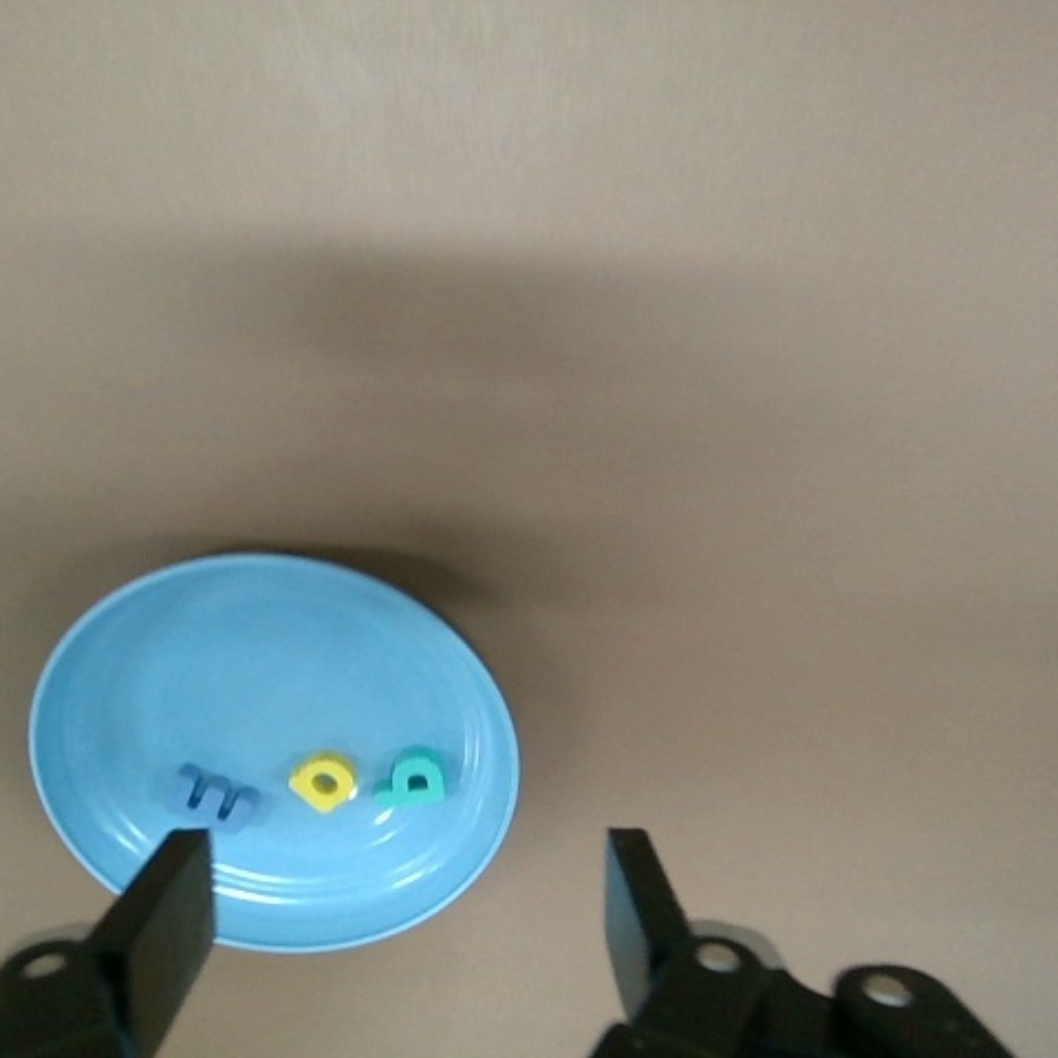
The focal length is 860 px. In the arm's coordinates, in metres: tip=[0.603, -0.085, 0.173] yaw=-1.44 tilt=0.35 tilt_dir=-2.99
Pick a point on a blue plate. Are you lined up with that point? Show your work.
Blue plate: at (192, 662)
Going straight down, the gripper lands at: (430, 499)
Offset right in the picture ~ -0.100 m
Offset up in the picture ~ -0.067 m
Picture right, in the arm's axes = (cos(yaw), sin(yaw)) = (cos(-1.44), sin(-1.44)) = (0.130, -0.991)
Picture up, in the arm's axes = (-sin(yaw), cos(yaw)) = (0.991, 0.130)
Move = offset right * picture right + offset up * picture up = -0.100 * (0.130, -0.991) + (-0.067) * (0.991, 0.130) = (-0.079, 0.090) m
Target = tip + move = (0.603, -0.085) + (-0.079, 0.090) = (0.524, 0.005) m
Distance to move = sqrt((-0.079)**2 + 0.090**2) = 0.120 m
Lined up (within 0.02 m)? 0.120 >= 0.02, so no
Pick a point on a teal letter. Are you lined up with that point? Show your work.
Teal letter: at (417, 779)
Going straight down, the gripper lands at: (430, 499)
Offset right in the picture ~ -0.011 m
Offset up in the picture ~ -0.128 m
Picture right, in the arm's axes = (cos(yaw), sin(yaw)) = (cos(-1.44), sin(-1.44)) = (0.130, -0.991)
Picture up, in the arm's axes = (-sin(yaw), cos(yaw)) = (0.991, 0.130)
Move = offset right * picture right + offset up * picture up = -0.011 * (0.130, -0.991) + (-0.128) * (0.991, 0.130) = (-0.128, -0.006) m
Target = tip + move = (0.603, -0.085) + (-0.128, -0.006) = (0.475, -0.091) m
Distance to move = sqrt((-0.128)**2 + (-0.006)**2) = 0.128 m
Lined up (within 0.02 m)? 0.128 >= 0.02, so no
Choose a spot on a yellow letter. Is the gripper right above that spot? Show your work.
Yellow letter: at (325, 781)
Going straight down, the gripper lands at: (430, 499)
Offset right in the picture ~ -0.050 m
Offset up in the picture ~ -0.127 m
Picture right, in the arm's axes = (cos(yaw), sin(yaw)) = (cos(-1.44), sin(-1.44)) = (0.130, -0.991)
Picture up, in the arm's axes = (-sin(yaw), cos(yaw)) = (0.991, 0.130)
Move = offset right * picture right + offset up * picture up = -0.050 * (0.130, -0.991) + (-0.127) * (0.991, 0.130) = (-0.132, 0.033) m
Target = tip + move = (0.603, -0.085) + (-0.132, 0.033) = (0.471, -0.052) m
Distance to move = sqrt((-0.132)**2 + 0.033**2) = 0.136 m
Lined up (within 0.02 m)? 0.136 >= 0.02, so no
